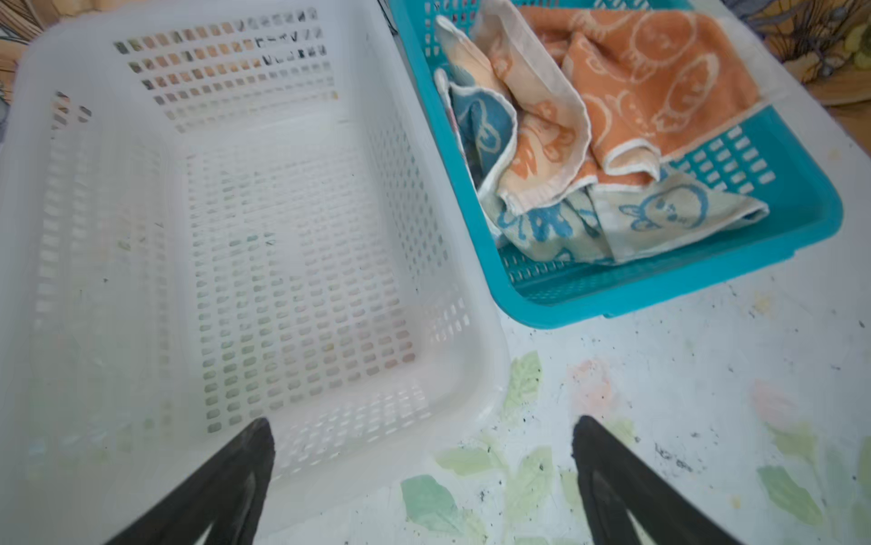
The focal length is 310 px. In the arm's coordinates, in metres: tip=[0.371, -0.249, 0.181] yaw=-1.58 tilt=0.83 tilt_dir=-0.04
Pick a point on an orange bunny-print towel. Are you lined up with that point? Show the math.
Orange bunny-print towel: pixel (658, 74)
Spot straight below the gripper: (417, 417)
Offset right in the picture ≈ 0.229 m
Offset up in the picture ≈ 0.269 m
Picture right, in the arm's axes = (cos(yaw), sin(yaw)) = (cos(-1.58), sin(-1.58)) = (-0.009, -1.000)
Picture up, in the arm's axes = (-sin(yaw), cos(yaw)) = (1.000, -0.009)
Move = offset right · picture right + offset up · picture up = 0.229 · (-0.009, -1.000) + 0.269 · (1.000, -0.009) = (0.267, -0.231) m
Target = tip + move = (0.371, -0.249) + (0.267, -0.231) = (0.638, -0.480) m
Length of the move = √(0.267² + (-0.231)²) = 0.353 m
Lined up (within 0.02 m)? 0.353 ≥ 0.02, so no
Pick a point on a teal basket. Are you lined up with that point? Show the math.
Teal basket: pixel (754, 160)
Spot straight below the gripper: (417, 417)
Offset right in the picture ≈ 0.271 m
Offset up in the picture ≈ 0.170 m
Picture right, in the arm's axes = (cos(yaw), sin(yaw)) = (cos(-1.58), sin(-1.58)) = (-0.009, -1.000)
Picture up, in the arm's axes = (-sin(yaw), cos(yaw)) = (1.000, -0.009)
Move = offset right · picture right + offset up · picture up = 0.271 · (-0.009, -1.000) + 0.170 · (1.000, -0.009) = (0.168, -0.273) m
Target = tip + move = (0.371, -0.249) + (0.168, -0.273) = (0.539, -0.522) m
Length of the move = √(0.168² + (-0.273)²) = 0.321 m
Lined up (within 0.02 m)? 0.321 ≥ 0.02, so no
